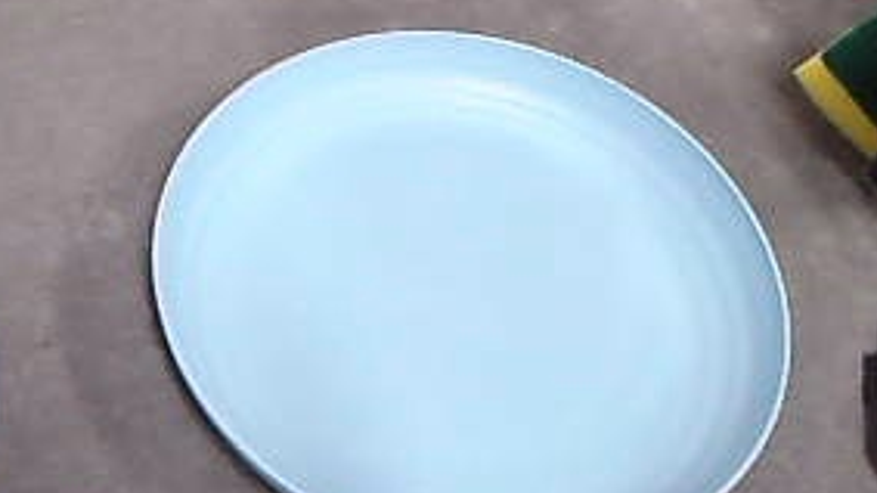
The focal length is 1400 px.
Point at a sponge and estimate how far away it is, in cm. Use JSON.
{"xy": [863, 79], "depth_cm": 52.1}
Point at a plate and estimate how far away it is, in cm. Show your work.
Location: (472, 296)
Opposite edges: (155, 222), (786, 380)
Size in the image = √((786 − 155)² + (380 − 222)²) = 650 px
True size ≈ 19.9 cm
Distance = focal length × true size ÷ size in the image = 1400 × 19.9 ÷ 650 = 42.9 cm
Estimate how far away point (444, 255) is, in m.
0.463
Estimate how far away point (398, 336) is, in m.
0.438
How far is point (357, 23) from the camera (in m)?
0.536
